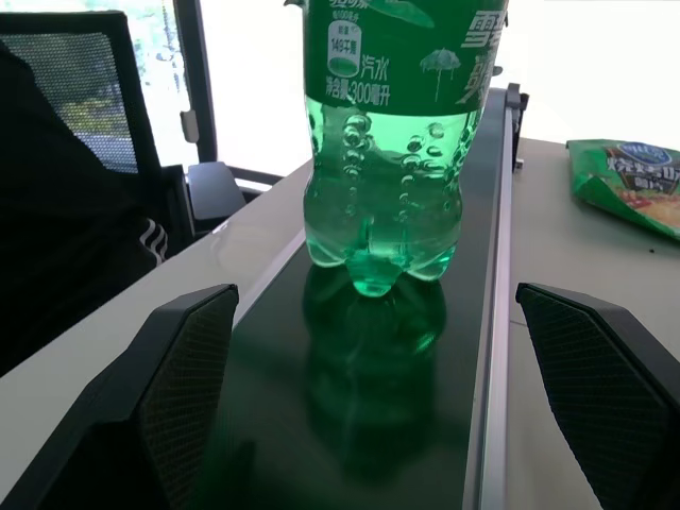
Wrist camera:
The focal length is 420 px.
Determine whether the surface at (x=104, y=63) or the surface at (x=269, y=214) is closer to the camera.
It's the surface at (x=269, y=214).
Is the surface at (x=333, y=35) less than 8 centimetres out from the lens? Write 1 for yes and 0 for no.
0
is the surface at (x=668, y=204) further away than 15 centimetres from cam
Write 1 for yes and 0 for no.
1
